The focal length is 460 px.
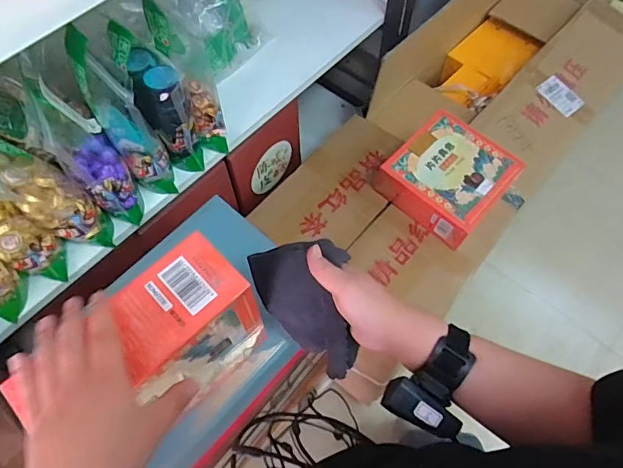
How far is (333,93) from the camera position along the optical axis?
4.167 ft

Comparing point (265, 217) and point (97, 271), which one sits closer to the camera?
point (97, 271)

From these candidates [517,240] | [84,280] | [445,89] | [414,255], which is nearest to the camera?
[84,280]

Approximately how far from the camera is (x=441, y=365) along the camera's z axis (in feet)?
1.342

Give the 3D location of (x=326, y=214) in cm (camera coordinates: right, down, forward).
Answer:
(3.1, -4.0, 92.2)

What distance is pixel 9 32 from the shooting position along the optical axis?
43.2 centimetres

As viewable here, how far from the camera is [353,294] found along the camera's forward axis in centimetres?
43.0

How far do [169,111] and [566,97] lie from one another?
0.966 metres

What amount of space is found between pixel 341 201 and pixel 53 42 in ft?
1.827

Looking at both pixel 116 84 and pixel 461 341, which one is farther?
pixel 116 84

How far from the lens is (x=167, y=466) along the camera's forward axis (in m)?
0.536

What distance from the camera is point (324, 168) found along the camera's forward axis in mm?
1027

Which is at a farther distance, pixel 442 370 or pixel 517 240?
pixel 517 240

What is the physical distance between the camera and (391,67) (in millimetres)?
1157

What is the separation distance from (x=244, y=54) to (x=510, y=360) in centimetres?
70.7

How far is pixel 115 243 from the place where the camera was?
0.699 meters

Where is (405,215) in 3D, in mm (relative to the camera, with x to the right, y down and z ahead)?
(190, -37, 918)

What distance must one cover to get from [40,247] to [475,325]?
54.95 inches

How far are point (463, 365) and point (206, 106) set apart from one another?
51.2 centimetres

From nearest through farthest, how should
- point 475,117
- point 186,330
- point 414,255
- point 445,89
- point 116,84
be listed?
point 186,330 < point 116,84 < point 414,255 < point 475,117 < point 445,89

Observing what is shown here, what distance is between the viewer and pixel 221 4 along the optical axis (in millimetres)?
785

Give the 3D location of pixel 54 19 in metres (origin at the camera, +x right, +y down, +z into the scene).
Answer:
(-0.248, -0.207, 0.439)

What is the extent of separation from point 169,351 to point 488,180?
694 mm
